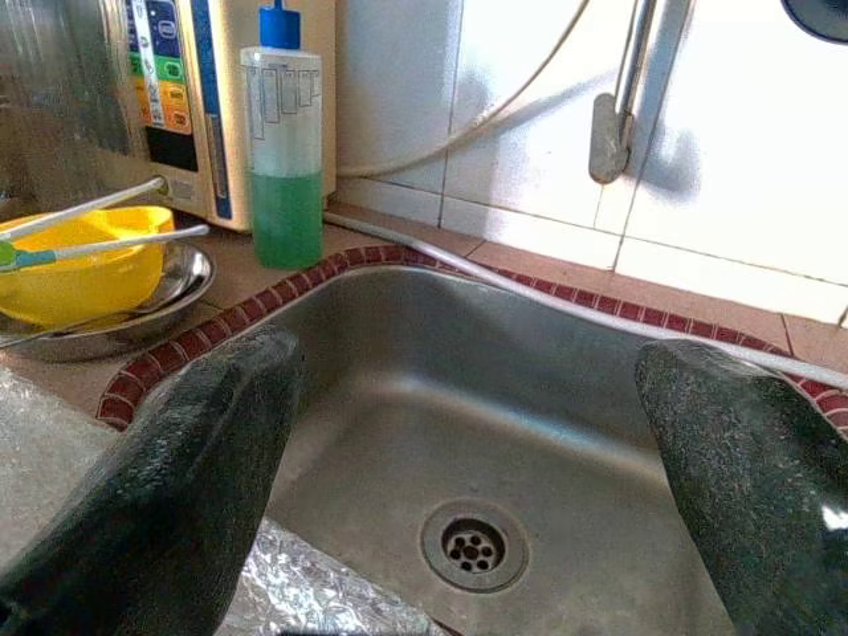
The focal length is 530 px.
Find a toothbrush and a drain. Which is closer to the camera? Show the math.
Toothbrush: at (13, 259), depth: about 29.9 cm
Drain: at (475, 549), depth: about 43.6 cm
Compare the depths: 29.9 < 43.6
Closer: toothbrush
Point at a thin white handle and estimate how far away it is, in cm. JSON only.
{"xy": [157, 182], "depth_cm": 49.3}
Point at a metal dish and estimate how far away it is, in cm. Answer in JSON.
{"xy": [190, 270], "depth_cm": 38.9}
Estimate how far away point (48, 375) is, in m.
0.311
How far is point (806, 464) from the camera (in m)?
0.062
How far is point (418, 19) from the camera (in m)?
0.519
